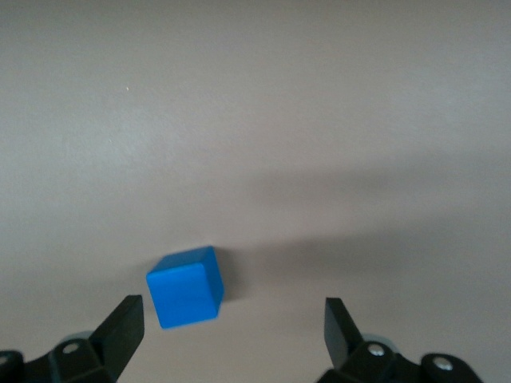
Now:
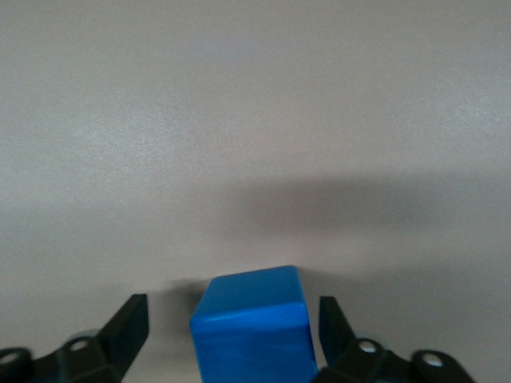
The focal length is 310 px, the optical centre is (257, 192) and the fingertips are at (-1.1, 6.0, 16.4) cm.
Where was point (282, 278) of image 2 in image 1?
[200, 252]
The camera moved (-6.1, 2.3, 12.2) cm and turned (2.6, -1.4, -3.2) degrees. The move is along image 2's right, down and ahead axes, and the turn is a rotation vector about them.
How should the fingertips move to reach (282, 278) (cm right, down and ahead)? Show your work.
Match in image 1: (200, 252)
Lens distortion: small
Without the rotation = (200, 252) rotated by (-2.6, 1.4, 3.2) degrees = (204, 263)
Disparity in x = 204 − 282 = -78 px
Pixels from centre = 204 − 257 = -53 px
Depth = (focal length × move right − pixels from centre × move ahead) ÷ disparity = (310 × (-6.1) − (-53) × 12.2) ÷ (-78) = (-1891 − (-646.6)) ÷ (-78) = -1244.4 ÷ (-78) = 16.0 cm
Right of the camera = (x − centre x) × depth ÷ focal length = (282 − 257) × 16.0 ÷ 310 = 1.3 cm
Down from the camera = (y − centre y) × depth ÷ focal length = (278 − 192) × 16.0 ÷ 310 = 4.4 cm
From the fingertips = (right, down, depth) − fingertips = (1.3, 4.4, 16.0) − (-1.1, 6.0, 16.4) = (2.4, -1.6, -0.4) cm
Would closing now pinch that exact spot? maybe
